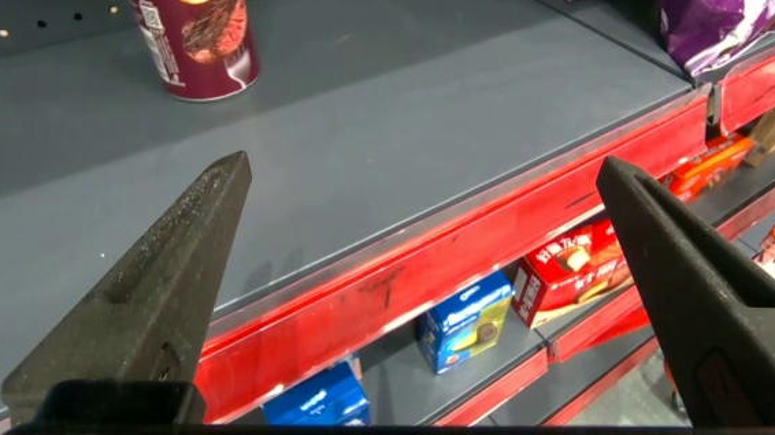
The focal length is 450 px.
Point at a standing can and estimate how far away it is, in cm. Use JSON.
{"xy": [185, 11], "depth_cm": 23.5}
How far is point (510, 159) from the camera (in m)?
0.263
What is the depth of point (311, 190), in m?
0.237
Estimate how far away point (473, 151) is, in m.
0.266
